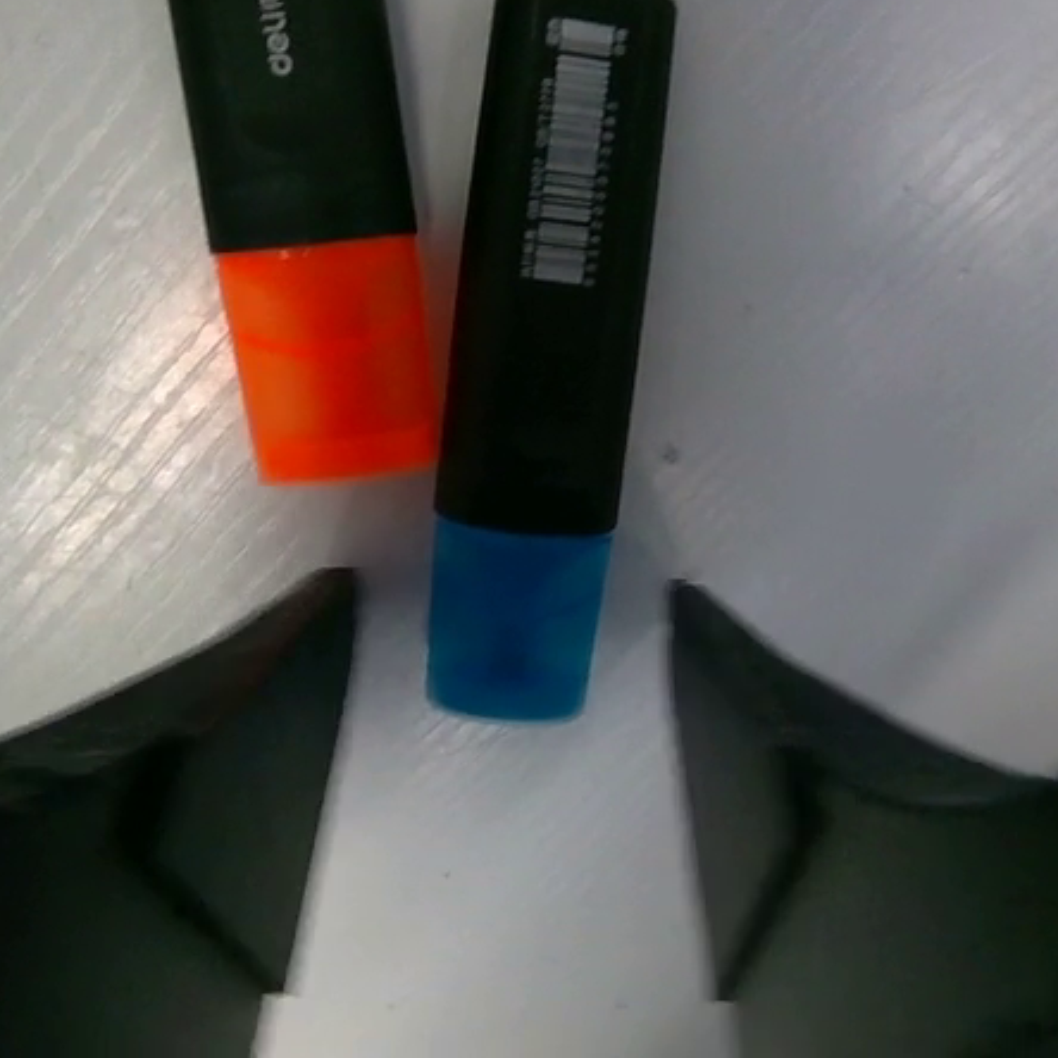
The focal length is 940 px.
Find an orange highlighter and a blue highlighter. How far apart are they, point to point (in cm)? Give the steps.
Orange highlighter: pixel (282, 32), depth: about 11.1 cm
Blue highlighter: pixel (577, 70), depth: about 11.8 cm
Difference across the image: about 3.6 cm
Depth difference = 11.8 - 11.1 = 0.7 cm
Total distance = sqrt(difference across the image^2 + depth difference^2) = sqrt(3.6^2 + 0.7^2) = 3.7 cm
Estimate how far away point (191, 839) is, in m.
0.082
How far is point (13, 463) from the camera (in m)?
0.139
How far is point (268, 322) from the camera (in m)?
0.122
